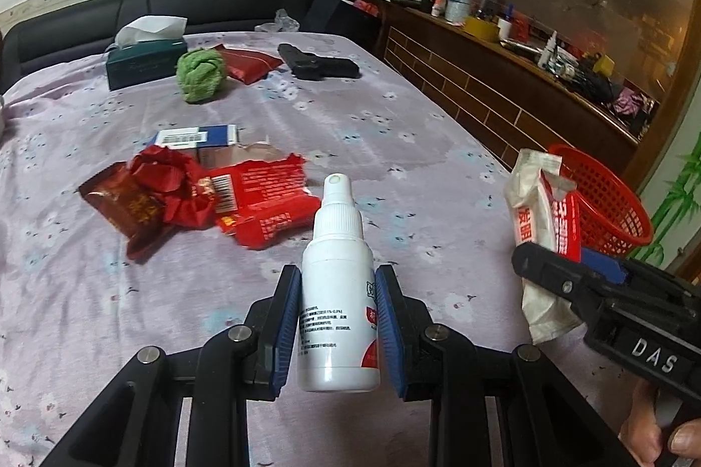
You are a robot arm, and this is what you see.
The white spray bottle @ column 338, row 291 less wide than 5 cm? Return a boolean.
true
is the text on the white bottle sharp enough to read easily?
no, it's small and a bit blurry
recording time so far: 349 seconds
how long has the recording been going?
it's been going for 349 seconds.
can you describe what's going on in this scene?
a black gripper is positioned around a white bottle on a covered surface, with crumpled red wrappers behind it. another gripper on the right is holding a white and red packet. further back there's a tissue box, a green bundle and a black object, with a brick-patterned ledge off to the side.
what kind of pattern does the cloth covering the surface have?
it has a pattern of small scattered flowers.
